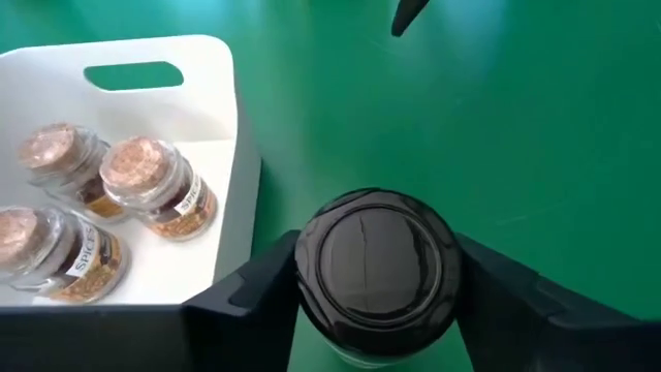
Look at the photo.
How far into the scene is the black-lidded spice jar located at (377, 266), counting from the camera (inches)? 3.3 inches
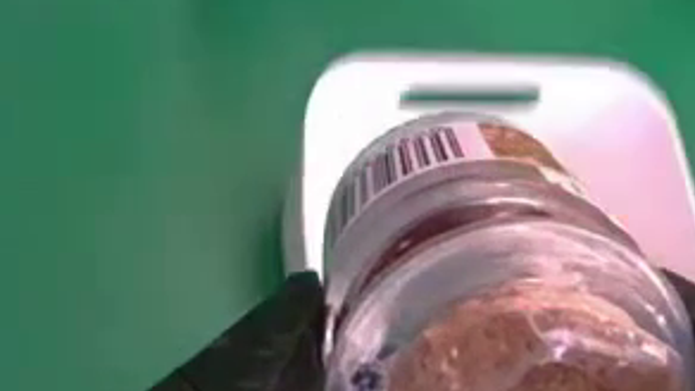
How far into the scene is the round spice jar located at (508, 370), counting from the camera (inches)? 2.9 inches
